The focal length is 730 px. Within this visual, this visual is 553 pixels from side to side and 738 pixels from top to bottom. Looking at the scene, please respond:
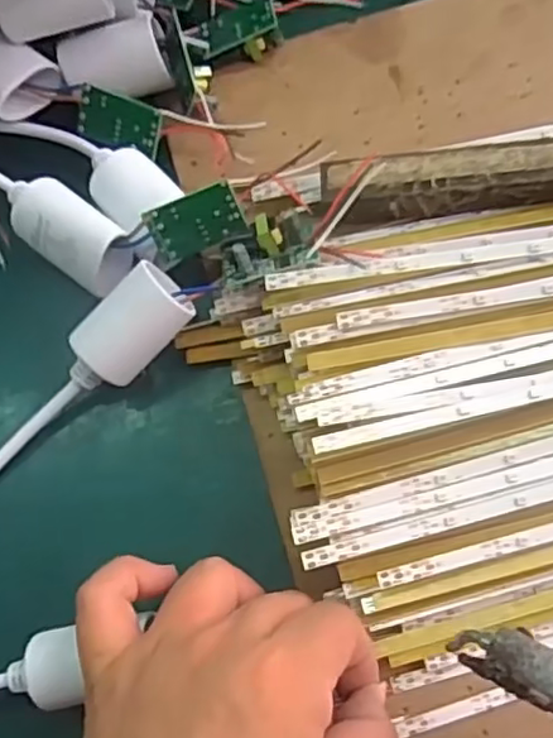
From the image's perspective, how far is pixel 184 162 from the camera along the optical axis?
13.65 inches

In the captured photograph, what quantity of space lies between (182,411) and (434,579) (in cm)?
12.4

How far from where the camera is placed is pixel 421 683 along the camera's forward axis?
24.9 cm

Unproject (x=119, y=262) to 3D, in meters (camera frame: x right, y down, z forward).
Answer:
(-0.061, -0.040, 0.315)

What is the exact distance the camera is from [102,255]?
30.9 cm

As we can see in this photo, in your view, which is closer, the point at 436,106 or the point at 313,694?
the point at 313,694

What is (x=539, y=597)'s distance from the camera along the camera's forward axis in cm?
24.4

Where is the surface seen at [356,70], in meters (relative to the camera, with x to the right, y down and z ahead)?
(0.038, -0.130, 0.349)

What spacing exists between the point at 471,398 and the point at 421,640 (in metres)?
0.089

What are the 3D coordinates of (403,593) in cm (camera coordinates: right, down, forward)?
(4.5, 7.9, 24.3)

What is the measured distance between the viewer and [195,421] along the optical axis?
302 millimetres

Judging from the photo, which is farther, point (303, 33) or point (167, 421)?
point (303, 33)

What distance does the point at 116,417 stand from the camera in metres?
0.310

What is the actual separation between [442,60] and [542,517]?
217mm

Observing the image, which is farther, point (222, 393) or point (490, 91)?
point (490, 91)

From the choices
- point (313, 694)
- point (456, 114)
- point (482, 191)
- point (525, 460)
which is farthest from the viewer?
point (456, 114)

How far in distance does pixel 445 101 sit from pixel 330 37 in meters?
0.059

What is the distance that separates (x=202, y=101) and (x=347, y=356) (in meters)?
0.138

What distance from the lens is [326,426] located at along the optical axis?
0.817 ft

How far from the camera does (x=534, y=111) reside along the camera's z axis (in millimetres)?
331

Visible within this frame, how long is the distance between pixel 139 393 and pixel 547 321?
0.165 m

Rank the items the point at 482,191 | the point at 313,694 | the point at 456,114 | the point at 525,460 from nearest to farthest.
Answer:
1. the point at 313,694
2. the point at 525,460
3. the point at 482,191
4. the point at 456,114

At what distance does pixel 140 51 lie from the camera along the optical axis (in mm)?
341
